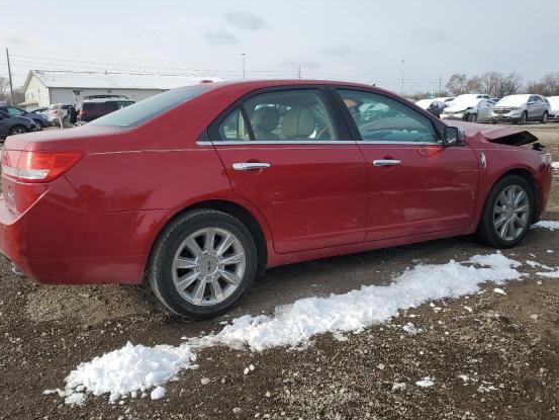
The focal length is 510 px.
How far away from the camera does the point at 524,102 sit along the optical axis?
27240 mm

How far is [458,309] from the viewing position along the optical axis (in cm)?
349

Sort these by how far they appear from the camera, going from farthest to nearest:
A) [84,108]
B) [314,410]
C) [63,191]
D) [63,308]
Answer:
[84,108] → [63,308] → [63,191] → [314,410]

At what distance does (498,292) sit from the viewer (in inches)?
148

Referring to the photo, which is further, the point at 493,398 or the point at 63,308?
the point at 63,308

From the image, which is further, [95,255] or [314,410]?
[95,255]

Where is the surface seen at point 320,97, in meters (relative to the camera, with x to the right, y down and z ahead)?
(0.31, -0.85, 3.86)

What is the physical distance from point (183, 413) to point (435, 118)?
322 cm

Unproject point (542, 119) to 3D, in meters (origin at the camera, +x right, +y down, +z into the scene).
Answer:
(14.78, -5.06, 28.99)

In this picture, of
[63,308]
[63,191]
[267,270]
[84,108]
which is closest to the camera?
[63,191]

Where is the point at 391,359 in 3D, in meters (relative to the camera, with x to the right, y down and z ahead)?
(0.62, 0.83, 2.84)

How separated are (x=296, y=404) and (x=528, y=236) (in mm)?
3853

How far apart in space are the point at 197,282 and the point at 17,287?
1593 millimetres

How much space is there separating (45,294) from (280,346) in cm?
194

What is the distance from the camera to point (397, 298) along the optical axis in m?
3.62

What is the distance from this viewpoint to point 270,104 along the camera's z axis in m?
3.62

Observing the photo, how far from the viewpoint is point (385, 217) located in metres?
4.02

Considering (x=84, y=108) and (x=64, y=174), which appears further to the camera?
(x=84, y=108)

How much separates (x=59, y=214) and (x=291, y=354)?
153cm

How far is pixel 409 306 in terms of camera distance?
11.5 feet

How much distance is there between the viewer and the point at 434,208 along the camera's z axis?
14.1ft

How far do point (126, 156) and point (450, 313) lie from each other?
2.32 meters

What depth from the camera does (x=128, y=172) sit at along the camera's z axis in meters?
2.97
